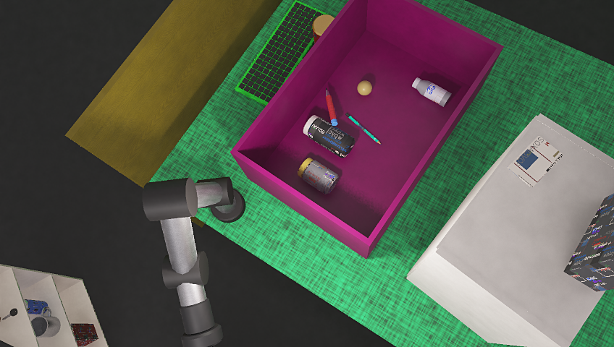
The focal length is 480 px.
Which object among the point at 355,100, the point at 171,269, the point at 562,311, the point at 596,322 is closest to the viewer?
the point at 562,311

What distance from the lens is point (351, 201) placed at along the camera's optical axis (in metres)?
1.323

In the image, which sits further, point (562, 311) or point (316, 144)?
point (316, 144)

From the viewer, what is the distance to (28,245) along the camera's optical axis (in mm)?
2300

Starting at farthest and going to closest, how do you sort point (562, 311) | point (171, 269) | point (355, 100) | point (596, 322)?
point (355, 100) → point (596, 322) → point (171, 269) → point (562, 311)

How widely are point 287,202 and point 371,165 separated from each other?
10.37 inches

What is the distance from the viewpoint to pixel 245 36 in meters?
1.696

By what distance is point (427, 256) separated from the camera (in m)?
0.923

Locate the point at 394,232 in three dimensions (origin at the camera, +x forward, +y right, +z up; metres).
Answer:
(1.290, 0.234, -0.158)

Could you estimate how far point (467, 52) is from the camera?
4.179ft

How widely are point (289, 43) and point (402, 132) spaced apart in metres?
0.445

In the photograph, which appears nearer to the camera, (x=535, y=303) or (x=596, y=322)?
(x=535, y=303)

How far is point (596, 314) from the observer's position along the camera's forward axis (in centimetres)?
118.7

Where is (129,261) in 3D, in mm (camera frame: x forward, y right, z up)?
(2235, -824, -408)

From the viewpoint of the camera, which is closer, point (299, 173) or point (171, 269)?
point (171, 269)

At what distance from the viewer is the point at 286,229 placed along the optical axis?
4.324 feet

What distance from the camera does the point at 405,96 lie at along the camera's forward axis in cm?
140.5

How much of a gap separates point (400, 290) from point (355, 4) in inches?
30.09

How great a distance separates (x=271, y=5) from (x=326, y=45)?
0.576m

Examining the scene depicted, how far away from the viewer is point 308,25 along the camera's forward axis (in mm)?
1491

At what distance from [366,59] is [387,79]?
94 mm

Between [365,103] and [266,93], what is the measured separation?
11.60 inches

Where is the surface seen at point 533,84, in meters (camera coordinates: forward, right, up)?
(1.385, 0.652, 0.255)
